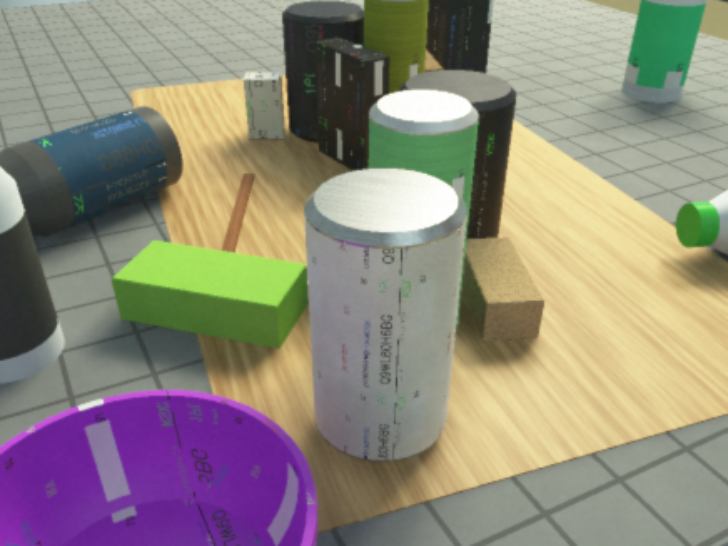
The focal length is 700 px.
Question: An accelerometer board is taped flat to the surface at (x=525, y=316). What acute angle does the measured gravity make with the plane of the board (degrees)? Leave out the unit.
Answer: 0

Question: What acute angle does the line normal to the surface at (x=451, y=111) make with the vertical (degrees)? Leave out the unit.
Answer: 2

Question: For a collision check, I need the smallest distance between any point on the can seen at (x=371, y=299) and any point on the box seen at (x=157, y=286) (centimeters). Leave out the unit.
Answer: 4.7

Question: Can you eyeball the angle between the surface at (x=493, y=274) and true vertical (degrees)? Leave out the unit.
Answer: 90

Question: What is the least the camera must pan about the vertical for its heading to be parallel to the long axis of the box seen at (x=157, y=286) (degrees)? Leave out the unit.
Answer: 74

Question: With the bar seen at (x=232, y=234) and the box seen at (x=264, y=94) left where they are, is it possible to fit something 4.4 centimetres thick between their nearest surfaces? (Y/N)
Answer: Y

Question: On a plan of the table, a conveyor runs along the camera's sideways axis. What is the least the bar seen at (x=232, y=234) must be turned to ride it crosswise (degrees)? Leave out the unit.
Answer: 1

